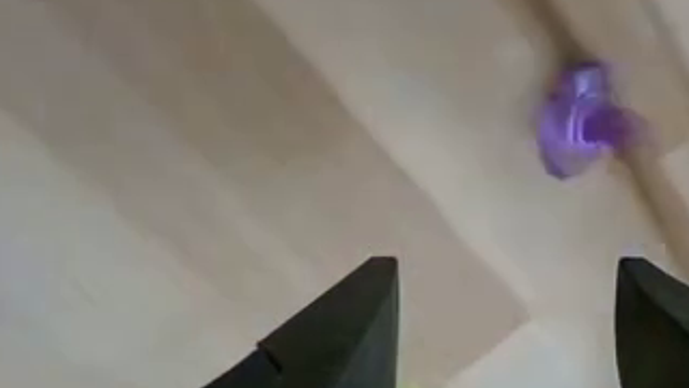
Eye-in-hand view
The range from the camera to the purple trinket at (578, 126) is 137 millimetres.
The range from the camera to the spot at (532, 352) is 161 millimetres.
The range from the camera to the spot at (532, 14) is 126 millimetres.
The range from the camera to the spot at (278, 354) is 76 millimetres.
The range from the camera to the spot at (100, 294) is 140 millimetres.
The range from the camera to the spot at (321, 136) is 132 millimetres.
